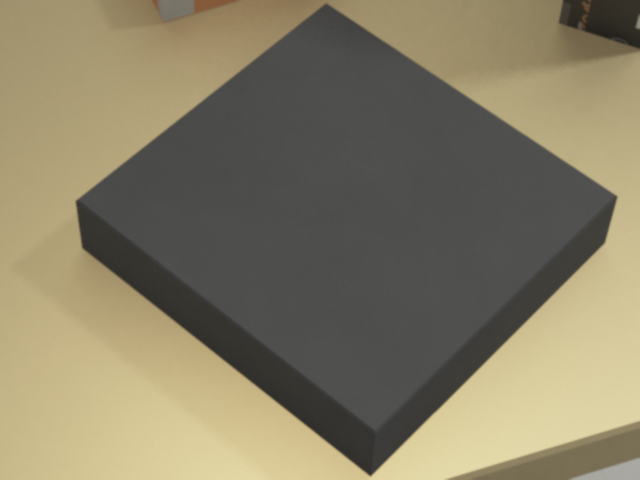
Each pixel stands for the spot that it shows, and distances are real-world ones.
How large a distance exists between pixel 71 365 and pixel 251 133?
4.65 inches

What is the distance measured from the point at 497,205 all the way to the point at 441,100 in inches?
2.27

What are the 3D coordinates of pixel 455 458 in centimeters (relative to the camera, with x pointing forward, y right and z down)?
(64.6, 5.1, 8.2)

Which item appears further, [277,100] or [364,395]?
[277,100]

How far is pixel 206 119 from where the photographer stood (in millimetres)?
698

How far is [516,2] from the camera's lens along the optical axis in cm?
78.9

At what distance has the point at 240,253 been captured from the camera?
659mm

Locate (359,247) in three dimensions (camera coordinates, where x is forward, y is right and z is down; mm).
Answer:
(662, 15, 3)

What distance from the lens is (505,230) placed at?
0.669 meters

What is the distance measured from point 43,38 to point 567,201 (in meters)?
0.250

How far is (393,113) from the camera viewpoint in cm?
70.3

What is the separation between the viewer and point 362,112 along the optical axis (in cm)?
70.3

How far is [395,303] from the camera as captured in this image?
0.647 m

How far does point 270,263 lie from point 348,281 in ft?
0.101

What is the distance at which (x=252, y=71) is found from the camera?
71.5 cm

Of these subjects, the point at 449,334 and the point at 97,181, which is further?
the point at 97,181

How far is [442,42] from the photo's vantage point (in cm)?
77.2

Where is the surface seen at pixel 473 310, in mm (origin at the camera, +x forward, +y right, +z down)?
(646, 58, 26)

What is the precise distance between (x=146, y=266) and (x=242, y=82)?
9.6 centimetres

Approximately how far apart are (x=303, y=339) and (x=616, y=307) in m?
0.136
